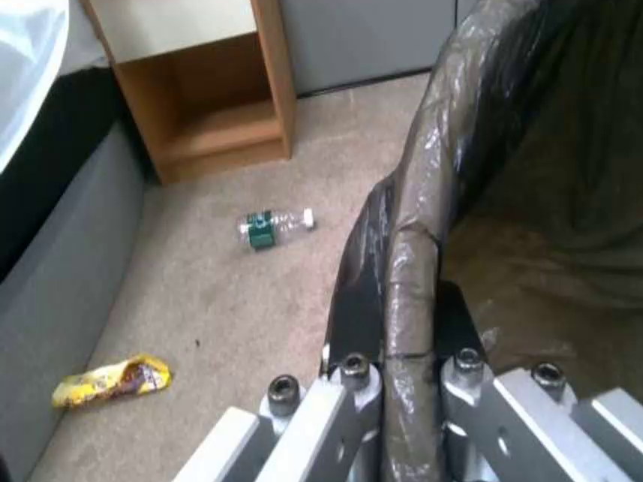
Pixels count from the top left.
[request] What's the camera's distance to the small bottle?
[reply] 832 millimeters.
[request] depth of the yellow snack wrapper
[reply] 665 millimeters.
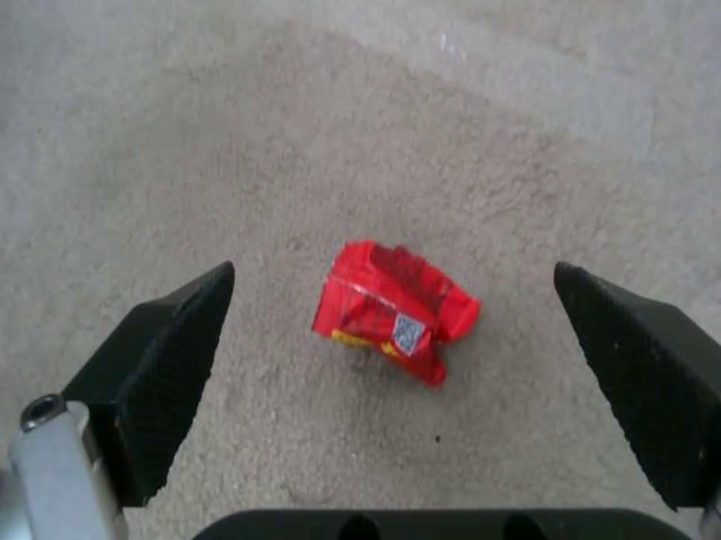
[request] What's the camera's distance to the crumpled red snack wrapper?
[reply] 171 millimeters.
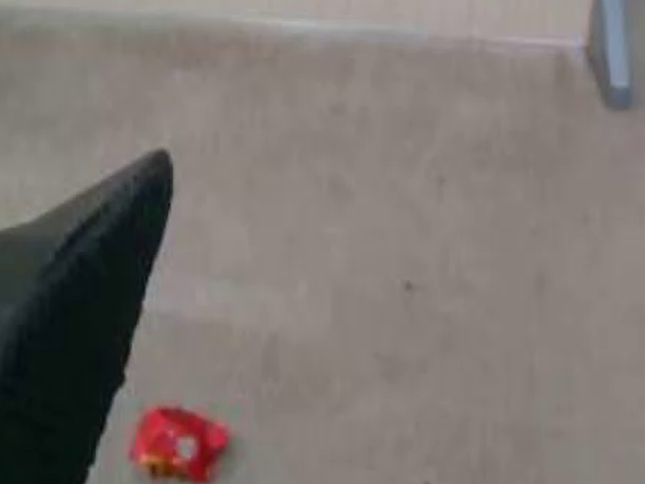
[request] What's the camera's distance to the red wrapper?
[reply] 565 millimeters.
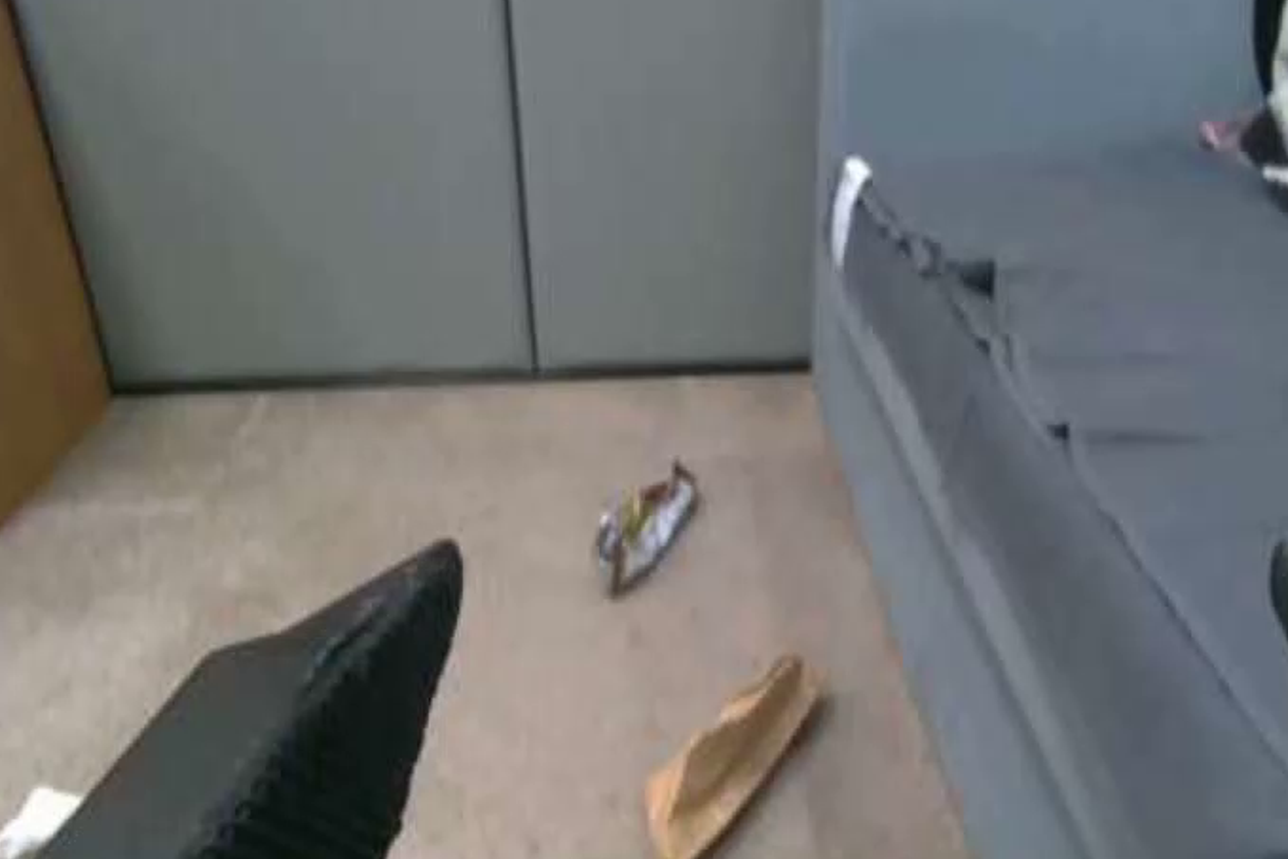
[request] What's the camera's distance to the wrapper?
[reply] 1035 millimeters.
